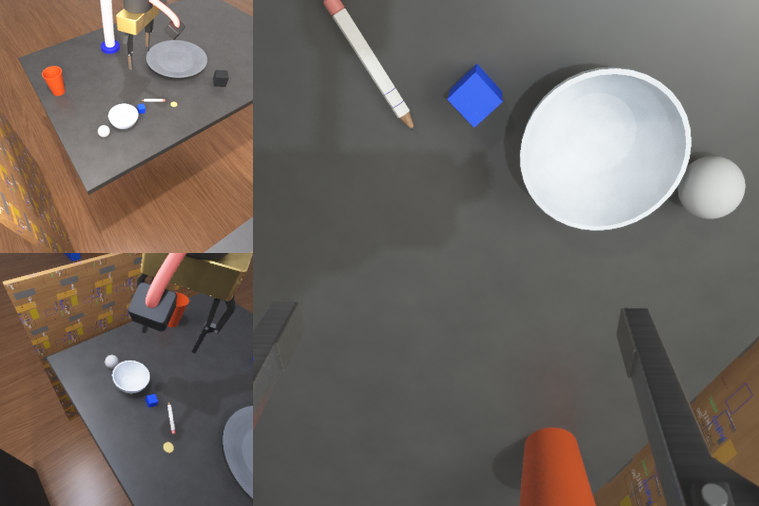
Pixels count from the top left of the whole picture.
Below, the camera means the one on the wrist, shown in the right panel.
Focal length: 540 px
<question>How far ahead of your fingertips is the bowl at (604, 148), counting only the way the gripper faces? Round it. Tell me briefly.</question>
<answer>About 23 cm along the axis.</answer>
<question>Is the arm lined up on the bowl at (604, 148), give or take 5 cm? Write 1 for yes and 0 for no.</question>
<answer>0</answer>
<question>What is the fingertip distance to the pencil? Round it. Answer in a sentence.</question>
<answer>It's 24 cm.</answer>
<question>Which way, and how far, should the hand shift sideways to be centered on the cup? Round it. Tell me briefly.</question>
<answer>Approximately 6 cm right.</answer>
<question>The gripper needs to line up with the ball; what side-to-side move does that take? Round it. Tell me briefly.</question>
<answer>From here, 15 cm right.</answer>
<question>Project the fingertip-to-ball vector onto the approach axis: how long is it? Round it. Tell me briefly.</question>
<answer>Roughly 20 cm.</answer>
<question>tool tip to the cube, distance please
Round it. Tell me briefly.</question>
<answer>21 cm, roughly.</answer>
